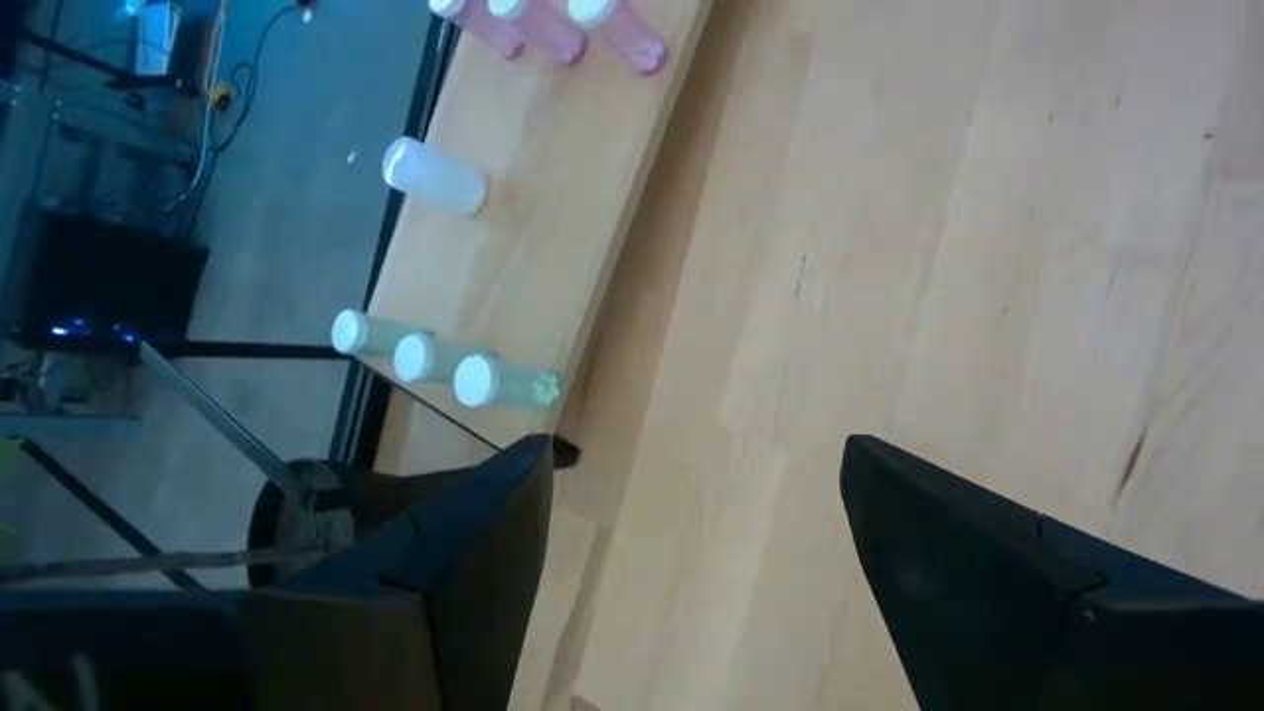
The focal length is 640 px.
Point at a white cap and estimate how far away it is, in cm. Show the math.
Position in the image: (476, 382)
Opposite edges: (476, 354), (476, 405)
Apparent size = 405 - 354 = 51 px
Real size ≈ 2.7 cm
Depth = focal length × real size / apparent size = 640 × 2.7 / 51 = 33.9 cm
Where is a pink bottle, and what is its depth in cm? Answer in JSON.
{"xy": [638, 36], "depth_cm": 35.4}
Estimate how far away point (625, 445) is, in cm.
40.2
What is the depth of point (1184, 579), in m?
0.060
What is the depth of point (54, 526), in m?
2.906
